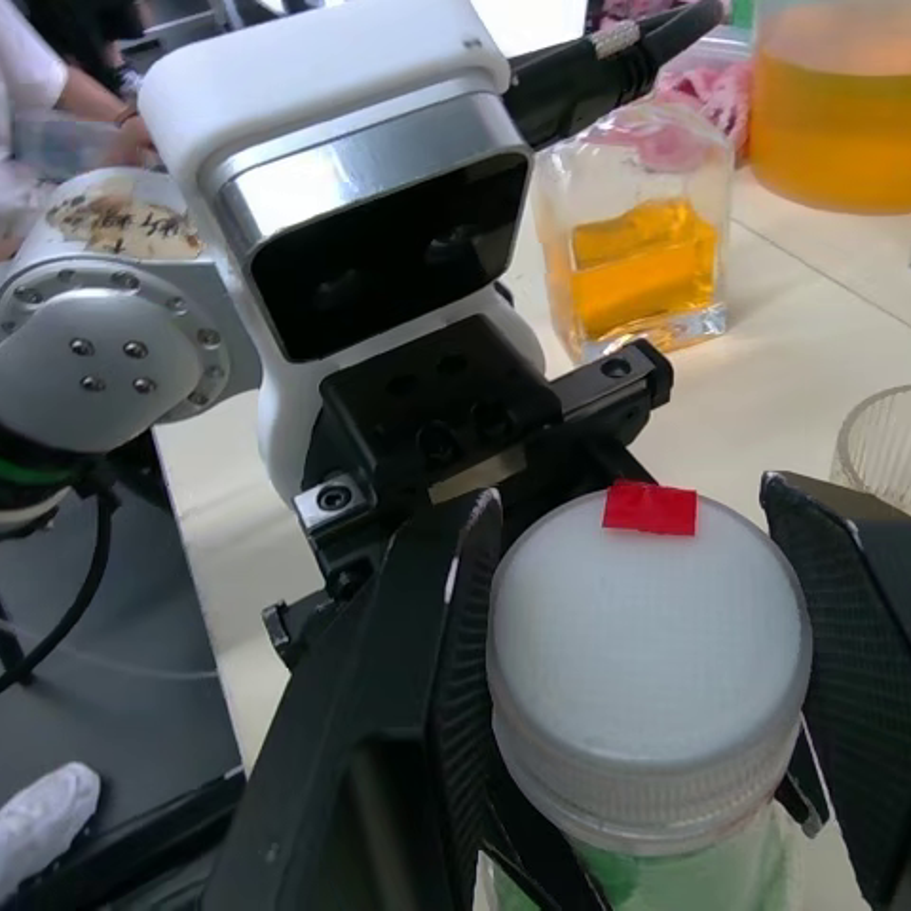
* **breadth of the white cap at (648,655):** 3.4 cm
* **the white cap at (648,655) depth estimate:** 8.1 cm
